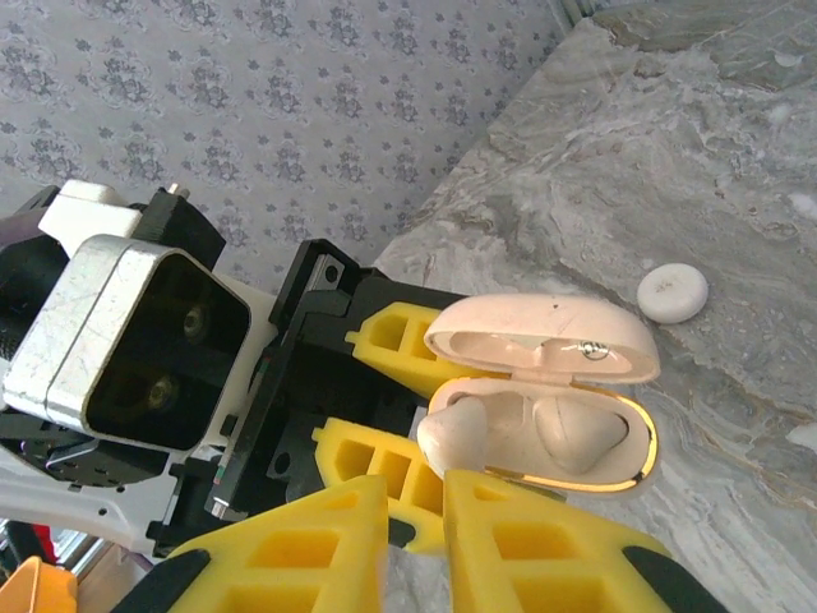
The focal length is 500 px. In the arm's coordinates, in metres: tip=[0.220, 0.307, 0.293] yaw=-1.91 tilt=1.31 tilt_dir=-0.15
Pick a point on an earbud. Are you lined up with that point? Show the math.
Earbud: pixel (577, 433)
Where the gripper would land if lowered straight down: below the picture
Error right in the picture ≈ 0.028 m
Error up in the picture ≈ 0.012 m
Picture right, in the arm's axes = (cos(yaw), sin(yaw)) = (cos(-1.91), sin(-1.91)) = (-0.333, -0.943)
Picture up, in the arm's axes = (-sin(yaw), cos(yaw)) = (0.943, -0.333)
Move = error right × picture right + error up × picture up = 0.028 × (-0.333, -0.943) + 0.012 × (0.943, -0.333) = (0.002, -0.030) m
Goal = tip + move = (0.220, 0.307) + (0.002, -0.030) = (0.222, 0.277) m
Distance to move = √(0.002² + (-0.030)²) = 0.030 m
Lined up (within 0.02 m)? 0.030 ≥ 0.02, so no
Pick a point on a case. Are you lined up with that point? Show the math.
Case: pixel (549, 428)
Where the gripper would land if lowered straight down: below the picture
Error right in the picture ≈ 0.023 m
Error up in the picture ≈ 0.014 m
Picture right, in the arm's axes = (cos(yaw), sin(yaw)) = (cos(-1.91), sin(-1.91)) = (-0.333, -0.943)
Picture up, in the arm's axes = (-sin(yaw), cos(yaw)) = (0.943, -0.333)
Move = error right × picture right + error up × picture up = 0.023 × (-0.333, -0.943) + 0.014 × (0.943, -0.333) = (0.006, -0.026) m
Goal = tip + move = (0.220, 0.307) + (0.006, -0.026) = (0.226, 0.281) m
Distance to move = √(0.006² + (-0.026)²) = 0.027 m
Lined up (within 0.02 m)? 0.027 ≥ 0.02, so no
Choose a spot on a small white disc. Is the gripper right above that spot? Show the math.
Small white disc: pixel (673, 293)
Where the gripper would land if lowered straight down: below the picture
Error right in the picture ≈ 0.062 m
Error up in the picture ≈ 0.230 m
Picture right, in the arm's axes = (cos(yaw), sin(yaw)) = (cos(-1.91), sin(-1.91)) = (-0.333, -0.943)
Picture up, in the arm's axes = (-sin(yaw), cos(yaw)) = (0.943, -0.333)
Move = error right × picture right + error up × picture up = 0.062 × (-0.333, -0.943) + 0.230 × (0.943, -0.333) = (0.196, -0.135) m
Goal = tip + move = (0.220, 0.307) + (0.196, -0.135) = (0.416, 0.172) m
Distance to move = √(0.196² + (-0.135)²) = 0.238 m
Lined up (within 0.02 m)? 0.238 ≥ 0.02, so no
